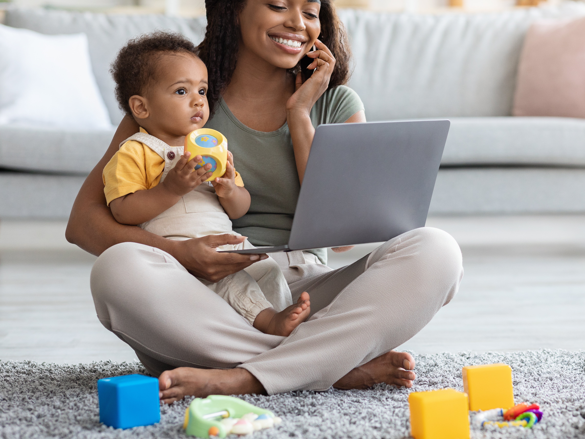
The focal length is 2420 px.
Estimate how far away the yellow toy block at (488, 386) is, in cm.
369.8
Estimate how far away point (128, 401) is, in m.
3.612
